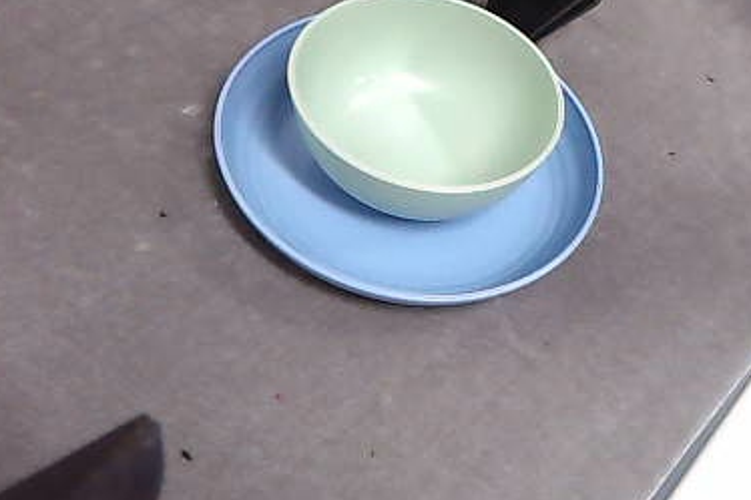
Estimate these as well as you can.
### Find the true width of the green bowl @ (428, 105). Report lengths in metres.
Something like 0.131 metres.

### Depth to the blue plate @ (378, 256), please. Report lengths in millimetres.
Estimated at 437 millimetres.

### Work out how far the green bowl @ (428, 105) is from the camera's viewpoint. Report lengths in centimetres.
Somewhere near 50.2 centimetres.

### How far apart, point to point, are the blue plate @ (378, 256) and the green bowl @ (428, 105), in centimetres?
Roughly 10.5 centimetres in a straight line.

